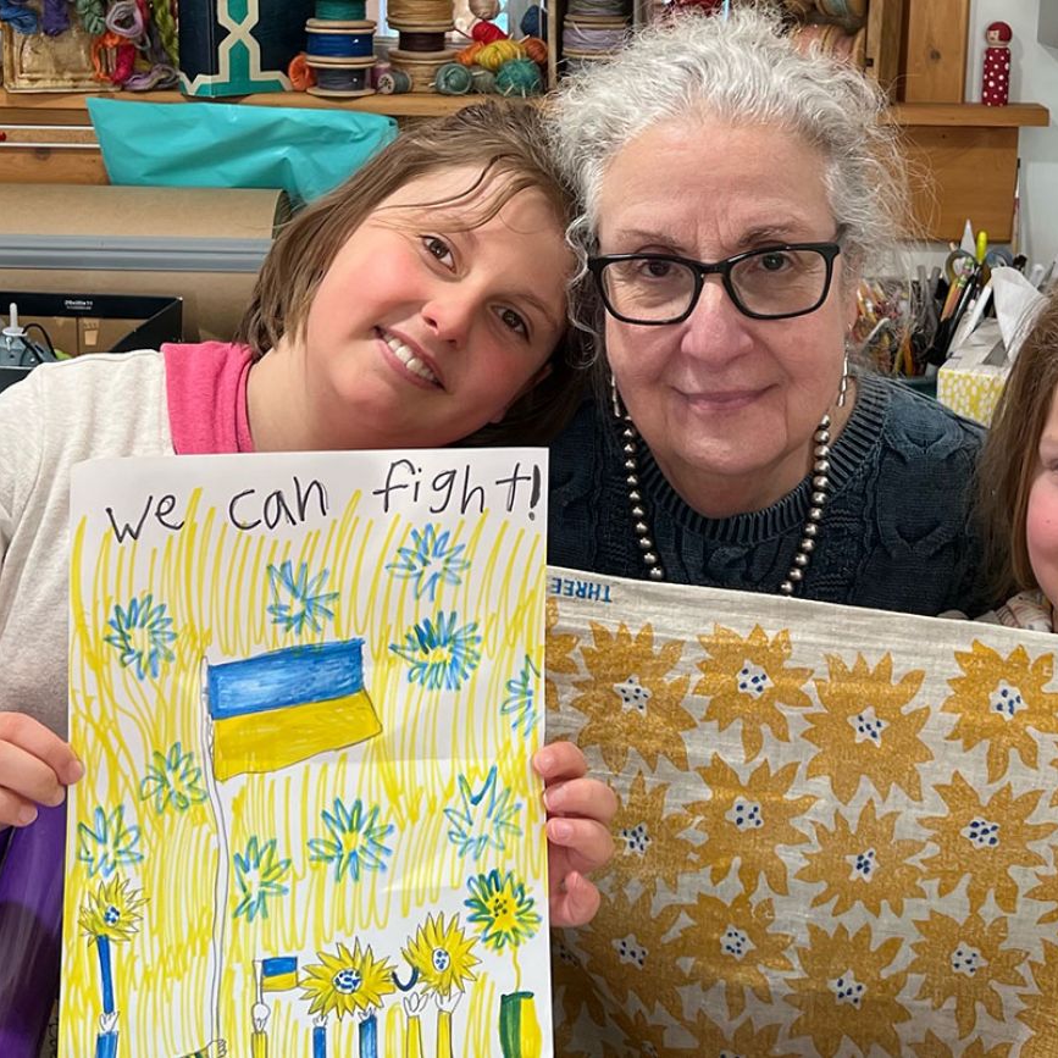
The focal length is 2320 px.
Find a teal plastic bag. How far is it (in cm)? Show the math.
Location: (234, 144)
Edge pixels: (99, 142), (391, 142)
Span in pixels = 391 - 99 = 292 px
Real span ≈ 26.6 cm
Distance = focal length * real span / span in pixels = 2320 * 26.6 / 292 = 211.3 cm
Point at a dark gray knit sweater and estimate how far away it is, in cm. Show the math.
Location: (755, 550)
Edge pixels: (552, 513), (968, 513)
Span in pixels = 968 - 552 = 416 px
Real span ≈ 26.2 cm
Distance = focal length * real span / span in pixels = 2320 * 26.2 / 416 = 146.1 cm
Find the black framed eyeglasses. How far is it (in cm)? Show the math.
Location: (741, 276)
Edge pixels: (598, 289), (832, 276)
Span in pixels = sqrt((832 - 598)^2 + (289 - 276)^2) = 234 px
Real span ≈ 13.2 cm
Distance = focal length * real span / span in pixels = 2320 * 13.2 / 234 = 130.9 cm
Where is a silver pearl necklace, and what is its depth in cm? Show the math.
Location: (808, 525)
Edge pixels: (626, 497), (826, 493)
Span in pixels = sqrt((826 - 626)^2 + (497 - 493)^2) = 200 px
Real span ≈ 12.5 cm
Distance = focal length * real span / span in pixels = 2320 * 12.5 / 200 = 145.0 cm
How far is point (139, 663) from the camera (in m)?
1.122
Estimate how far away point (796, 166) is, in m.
1.312
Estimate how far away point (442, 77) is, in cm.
218.5
